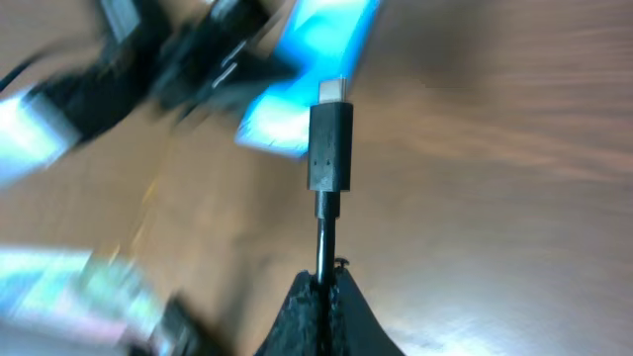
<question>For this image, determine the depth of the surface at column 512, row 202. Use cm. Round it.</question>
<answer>28 cm.</answer>
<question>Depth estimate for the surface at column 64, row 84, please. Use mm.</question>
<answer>272 mm.</answer>
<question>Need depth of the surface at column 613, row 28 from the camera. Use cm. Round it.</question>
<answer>26 cm.</answer>
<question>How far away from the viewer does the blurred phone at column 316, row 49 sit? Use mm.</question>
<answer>254 mm.</answer>
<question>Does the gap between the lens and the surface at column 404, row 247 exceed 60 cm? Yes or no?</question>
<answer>No.</answer>
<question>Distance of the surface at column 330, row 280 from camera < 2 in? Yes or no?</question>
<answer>No.</answer>
